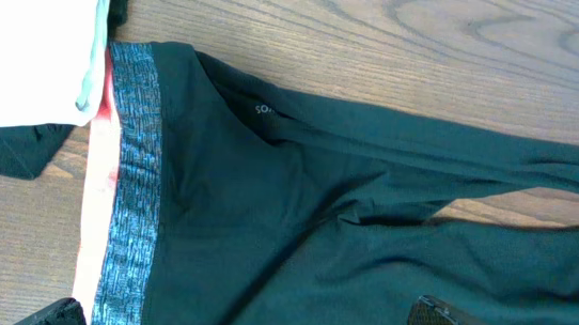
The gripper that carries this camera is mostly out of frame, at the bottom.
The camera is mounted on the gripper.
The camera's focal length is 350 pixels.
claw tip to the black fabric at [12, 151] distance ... 27.0cm.
